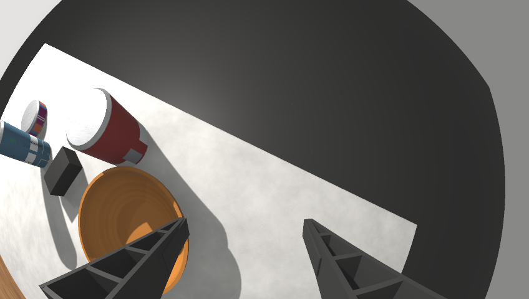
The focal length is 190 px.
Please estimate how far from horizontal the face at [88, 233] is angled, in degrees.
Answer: 71°
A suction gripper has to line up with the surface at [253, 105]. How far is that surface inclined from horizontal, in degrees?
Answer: 0°
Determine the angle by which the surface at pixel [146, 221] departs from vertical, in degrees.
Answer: 90°
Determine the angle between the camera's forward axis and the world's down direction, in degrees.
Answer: 17°
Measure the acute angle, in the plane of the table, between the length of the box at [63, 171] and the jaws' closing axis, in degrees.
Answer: 48°
